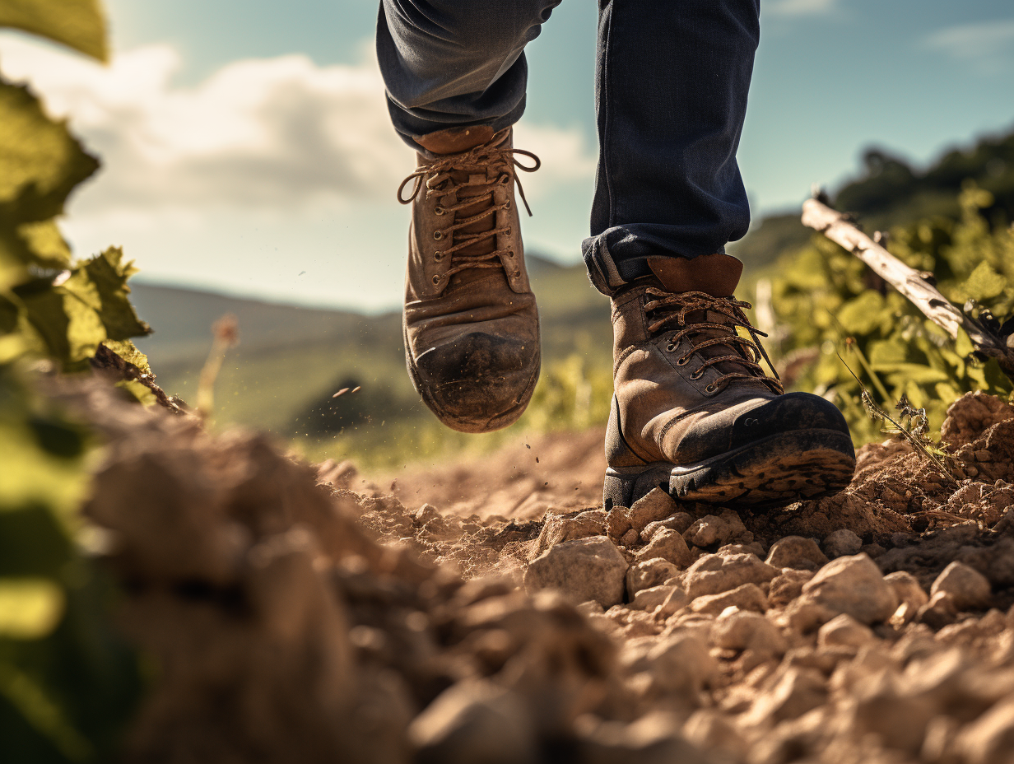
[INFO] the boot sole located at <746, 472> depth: 76.0 cm
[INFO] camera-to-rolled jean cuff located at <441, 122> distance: 97.8 cm
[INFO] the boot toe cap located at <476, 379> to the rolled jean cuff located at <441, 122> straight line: 23.2 cm
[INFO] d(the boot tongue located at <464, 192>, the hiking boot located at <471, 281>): 8.1 cm
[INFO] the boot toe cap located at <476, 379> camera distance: 96.9 cm
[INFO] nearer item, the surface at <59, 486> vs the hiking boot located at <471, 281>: The surface at <59, 486>
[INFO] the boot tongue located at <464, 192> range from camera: 100.2 cm
